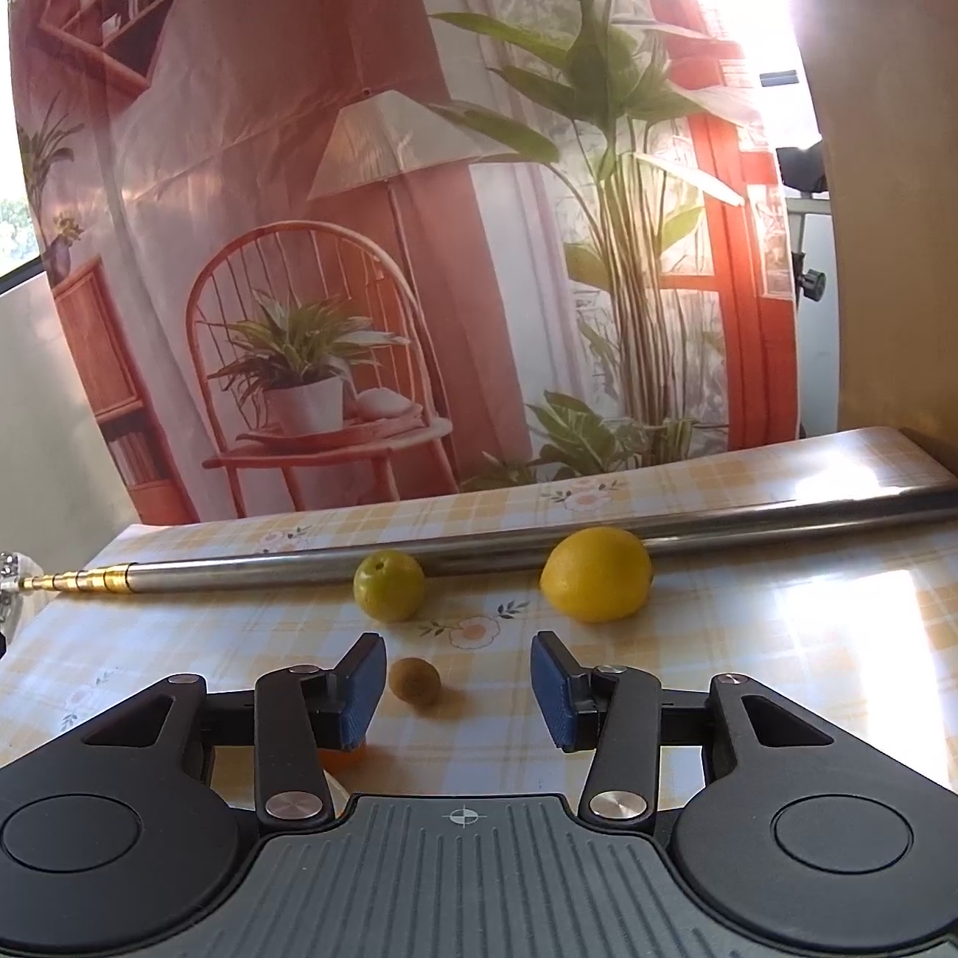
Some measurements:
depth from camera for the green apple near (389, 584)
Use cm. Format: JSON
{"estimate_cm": 34.0}
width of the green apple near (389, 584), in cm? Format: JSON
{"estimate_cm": 4.7}
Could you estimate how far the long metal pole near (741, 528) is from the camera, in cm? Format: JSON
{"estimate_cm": 32.0}
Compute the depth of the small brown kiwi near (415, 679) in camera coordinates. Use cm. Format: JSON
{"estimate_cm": 28.1}
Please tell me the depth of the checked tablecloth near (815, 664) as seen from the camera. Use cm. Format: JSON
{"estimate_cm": 23.4}
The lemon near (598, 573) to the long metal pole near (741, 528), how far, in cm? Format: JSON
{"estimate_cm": 11.5}
